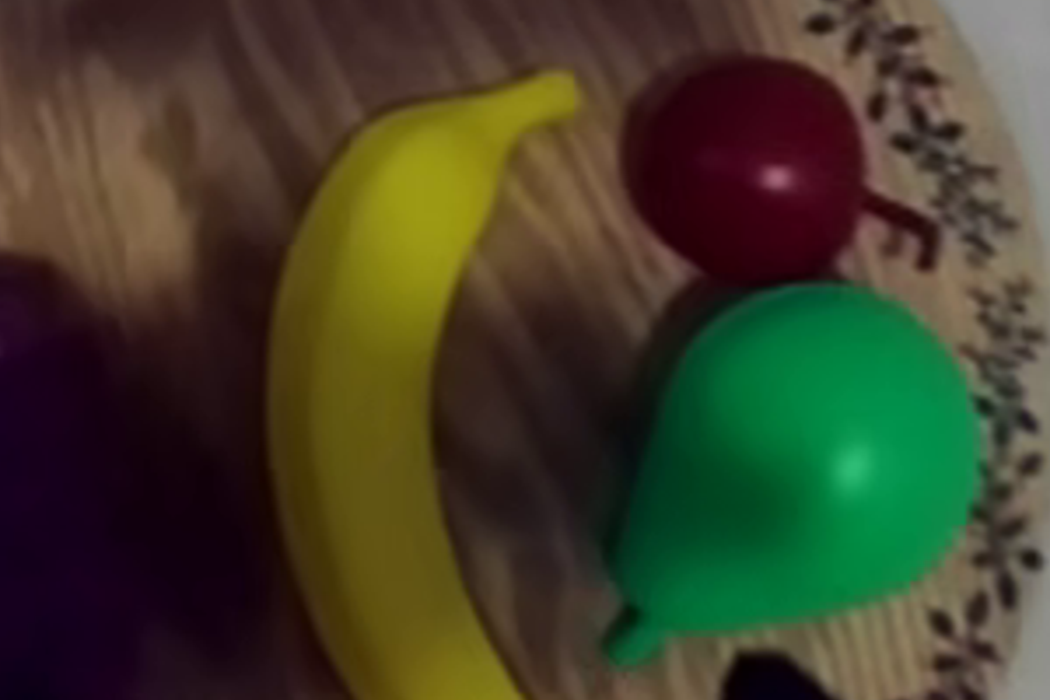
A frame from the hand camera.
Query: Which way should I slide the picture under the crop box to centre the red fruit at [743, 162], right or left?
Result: Left
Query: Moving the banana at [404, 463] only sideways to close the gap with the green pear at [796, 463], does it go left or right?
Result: Right
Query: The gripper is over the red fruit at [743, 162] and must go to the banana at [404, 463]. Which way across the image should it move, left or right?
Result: Left
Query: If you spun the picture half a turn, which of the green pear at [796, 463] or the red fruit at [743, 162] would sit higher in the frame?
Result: The green pear
